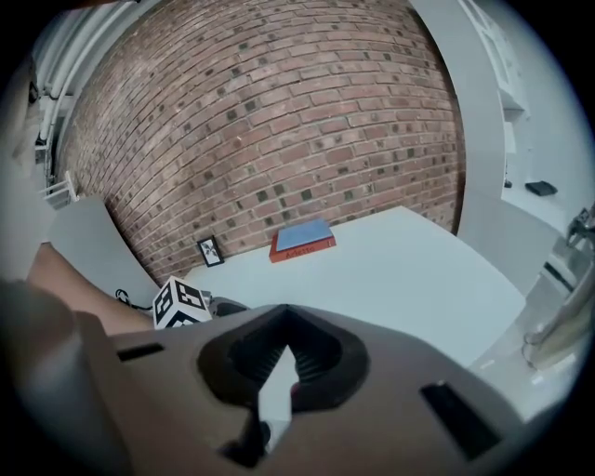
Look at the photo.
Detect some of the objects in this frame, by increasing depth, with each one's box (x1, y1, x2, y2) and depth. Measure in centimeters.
red book: [270, 233, 337, 263]; 51.9 cm
blue book: [277, 218, 333, 251]; 54.8 cm

